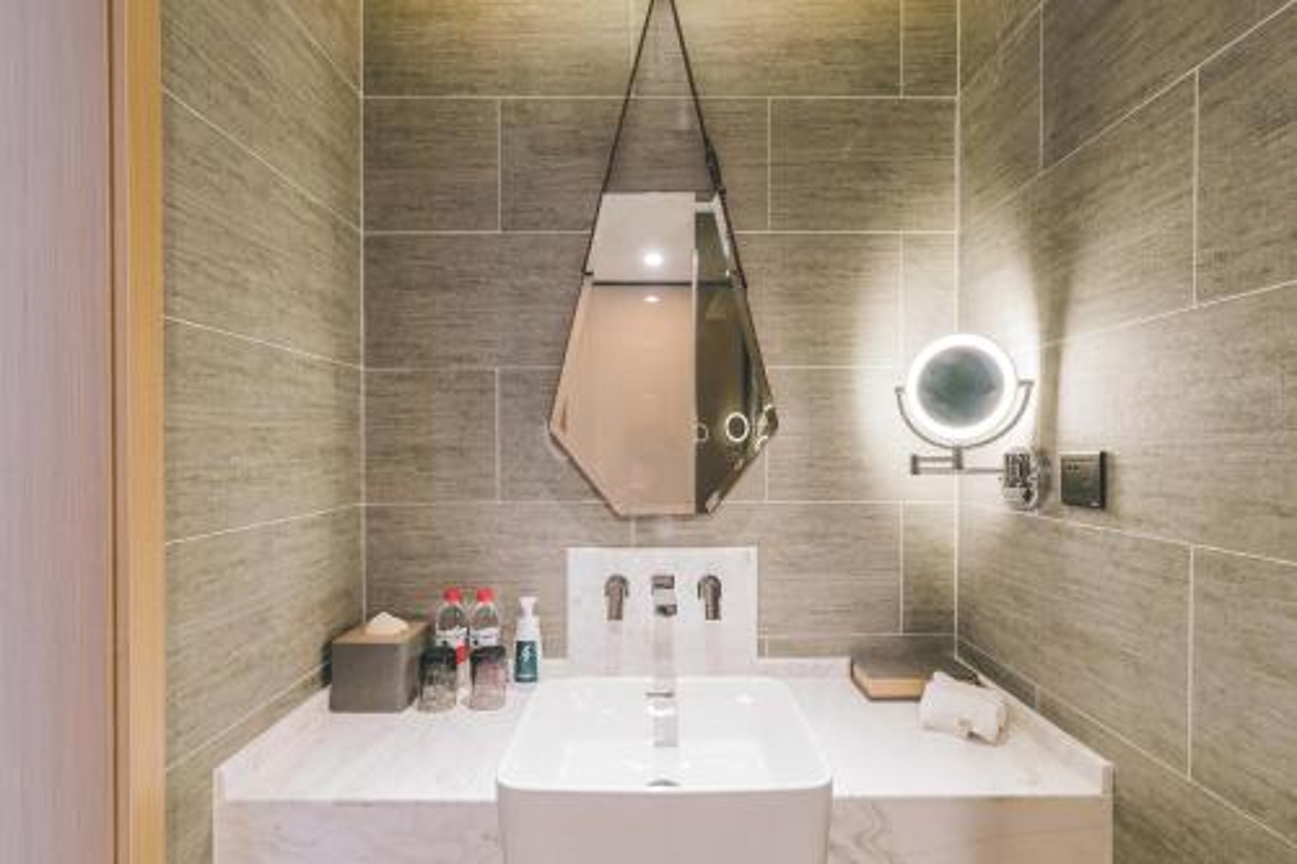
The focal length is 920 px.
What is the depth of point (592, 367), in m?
1.650
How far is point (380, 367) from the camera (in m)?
1.669
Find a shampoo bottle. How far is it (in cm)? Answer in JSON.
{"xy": [527, 644], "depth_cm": 161.6}
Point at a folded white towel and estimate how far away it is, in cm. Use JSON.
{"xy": [963, 709], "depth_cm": 138.5}
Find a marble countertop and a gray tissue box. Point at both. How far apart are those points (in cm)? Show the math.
Marble countertop: pixel (483, 740), depth: about 139.3 cm
Gray tissue box: pixel (377, 670), depth: about 148.9 cm
Difference in the image plane: about 20.6 cm
Depth difference = 148.9 - 139.3 = 9.6 cm
Straight-line distance = sqrt(difference in the image plane^2 + depth difference^2) = sqrt(20.6^2 + 9.6^2) = 22.7 cm
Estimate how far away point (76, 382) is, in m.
1.043
